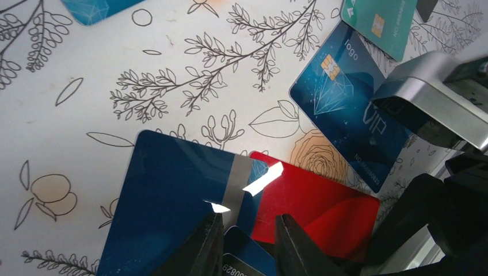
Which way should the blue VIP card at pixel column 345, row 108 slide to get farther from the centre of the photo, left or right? right
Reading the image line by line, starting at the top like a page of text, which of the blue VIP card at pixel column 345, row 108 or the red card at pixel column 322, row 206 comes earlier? the blue VIP card
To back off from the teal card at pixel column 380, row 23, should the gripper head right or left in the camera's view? left
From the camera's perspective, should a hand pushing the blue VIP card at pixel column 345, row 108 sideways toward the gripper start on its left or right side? right
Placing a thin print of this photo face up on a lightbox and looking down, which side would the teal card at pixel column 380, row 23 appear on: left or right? right
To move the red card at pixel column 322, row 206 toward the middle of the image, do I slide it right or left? left
